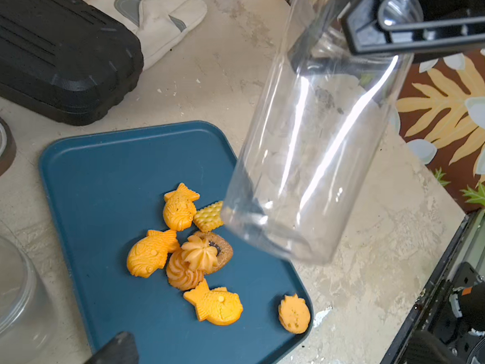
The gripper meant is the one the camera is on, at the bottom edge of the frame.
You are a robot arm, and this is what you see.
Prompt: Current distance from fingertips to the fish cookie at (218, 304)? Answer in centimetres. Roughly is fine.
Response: 22 cm

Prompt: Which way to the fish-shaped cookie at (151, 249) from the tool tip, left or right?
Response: left

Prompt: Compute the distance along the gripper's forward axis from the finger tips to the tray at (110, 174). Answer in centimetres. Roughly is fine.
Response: 24 cm

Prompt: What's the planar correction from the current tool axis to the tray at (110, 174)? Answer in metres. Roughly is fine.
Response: left 0.19 m; down 0.04 m

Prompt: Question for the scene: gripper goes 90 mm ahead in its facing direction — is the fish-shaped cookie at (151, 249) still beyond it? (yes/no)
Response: yes

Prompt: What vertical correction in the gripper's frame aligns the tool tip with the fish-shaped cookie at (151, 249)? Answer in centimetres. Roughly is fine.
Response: down 9 cm

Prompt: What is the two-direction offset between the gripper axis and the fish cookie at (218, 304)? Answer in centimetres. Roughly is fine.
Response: left 6 cm; down 14 cm

